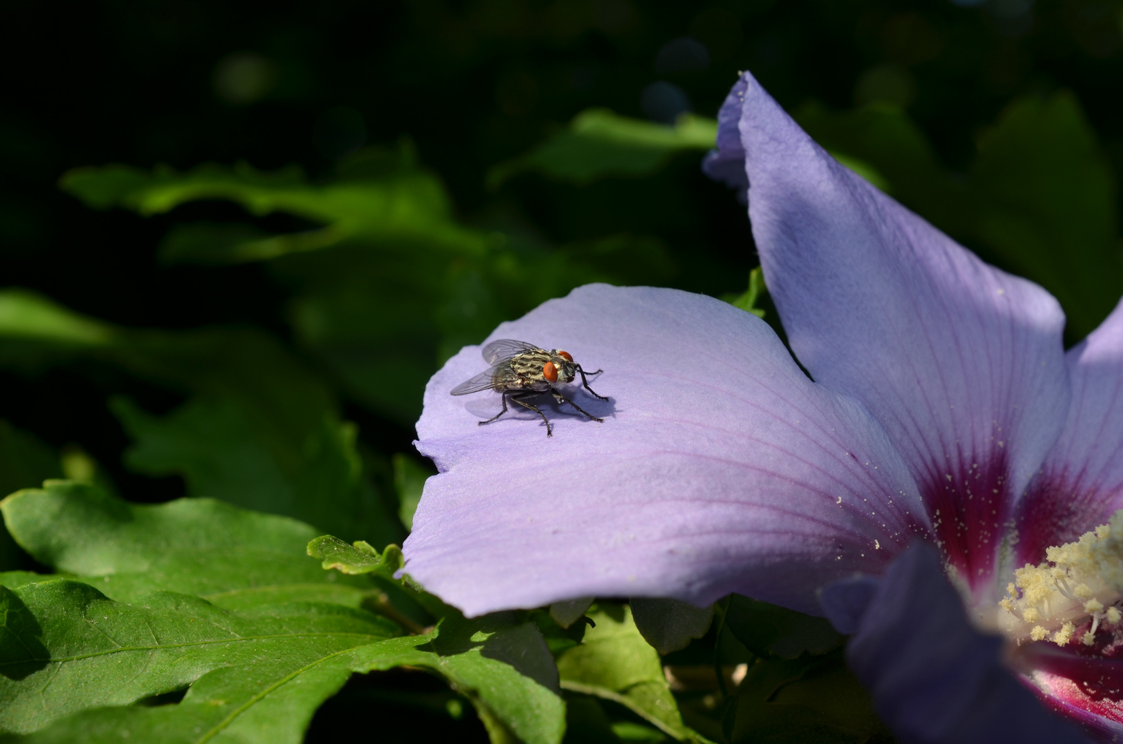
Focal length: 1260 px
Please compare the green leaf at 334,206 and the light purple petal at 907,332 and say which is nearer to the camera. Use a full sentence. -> When the green leaf at 334,206 and the light purple petal at 907,332 are compared by distance to the camera, the closer is the light purple petal.
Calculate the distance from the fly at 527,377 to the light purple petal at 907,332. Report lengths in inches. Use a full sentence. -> A straight line from the fly at 527,377 to the light purple petal at 907,332 would be 1.2 in long.
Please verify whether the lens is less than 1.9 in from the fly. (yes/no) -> No
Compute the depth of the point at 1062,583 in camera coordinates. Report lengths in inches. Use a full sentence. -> The camera's distance to the point at 1062,583 comes out to 3.9 in.
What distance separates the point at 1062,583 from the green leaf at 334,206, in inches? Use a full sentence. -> The segment joining the point at 1062,583 and the green leaf at 334,206 has a length of 3.8 in.
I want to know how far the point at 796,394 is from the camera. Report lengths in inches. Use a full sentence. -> The picture puts the point at 796,394 at a depth of 3.8 in.
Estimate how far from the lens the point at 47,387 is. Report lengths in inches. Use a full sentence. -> The point at 47,387 appears at a camera distance of 7.1 in.
